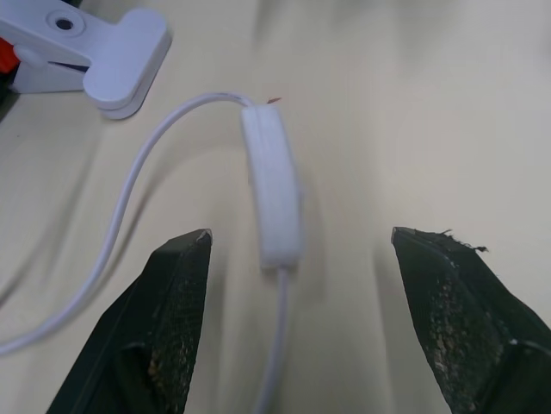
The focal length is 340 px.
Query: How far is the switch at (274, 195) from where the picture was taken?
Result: 107 millimetres
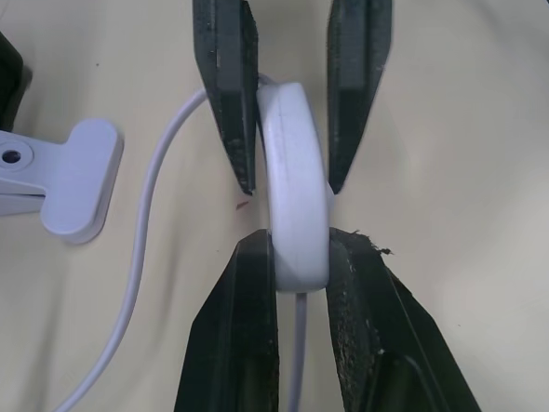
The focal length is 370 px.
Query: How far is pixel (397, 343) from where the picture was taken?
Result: 61 millimetres
